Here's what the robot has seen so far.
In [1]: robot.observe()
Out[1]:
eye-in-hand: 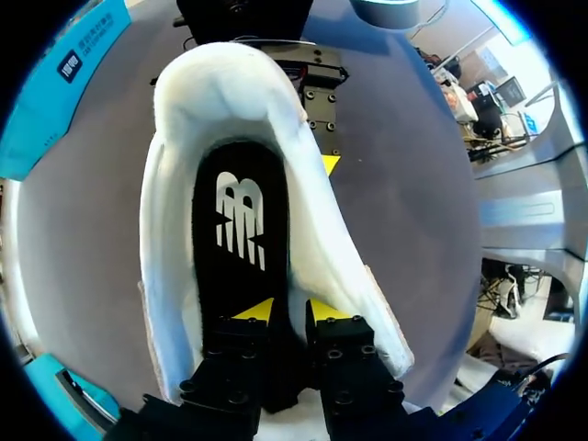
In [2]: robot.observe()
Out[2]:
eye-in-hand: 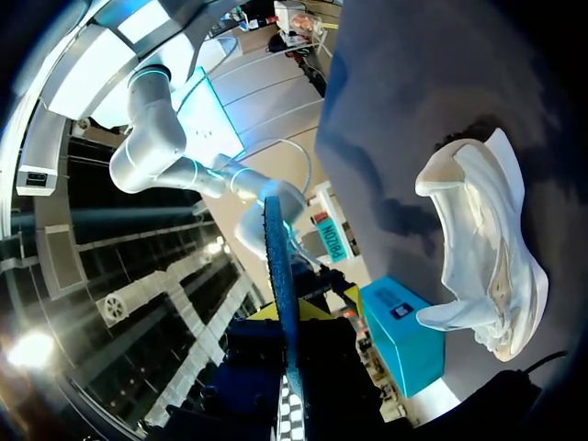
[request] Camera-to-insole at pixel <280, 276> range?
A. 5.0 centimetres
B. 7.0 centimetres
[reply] B.
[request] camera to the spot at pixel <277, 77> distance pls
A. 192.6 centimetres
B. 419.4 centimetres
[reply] A.
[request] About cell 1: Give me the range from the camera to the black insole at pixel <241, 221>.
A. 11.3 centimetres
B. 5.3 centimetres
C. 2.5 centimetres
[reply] A.
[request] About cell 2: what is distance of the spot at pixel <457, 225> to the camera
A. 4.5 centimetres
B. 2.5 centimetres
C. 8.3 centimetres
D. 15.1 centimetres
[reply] D.
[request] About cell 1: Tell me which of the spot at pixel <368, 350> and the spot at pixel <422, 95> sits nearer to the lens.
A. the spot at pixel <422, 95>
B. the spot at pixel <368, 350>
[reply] B.
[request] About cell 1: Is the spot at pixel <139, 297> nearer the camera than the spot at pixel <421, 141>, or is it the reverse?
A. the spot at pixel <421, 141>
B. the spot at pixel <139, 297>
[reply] B.
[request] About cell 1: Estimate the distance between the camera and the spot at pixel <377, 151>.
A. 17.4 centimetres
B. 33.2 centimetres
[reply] A.
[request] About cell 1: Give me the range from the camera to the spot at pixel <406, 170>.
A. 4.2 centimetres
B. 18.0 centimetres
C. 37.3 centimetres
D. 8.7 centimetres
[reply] B.
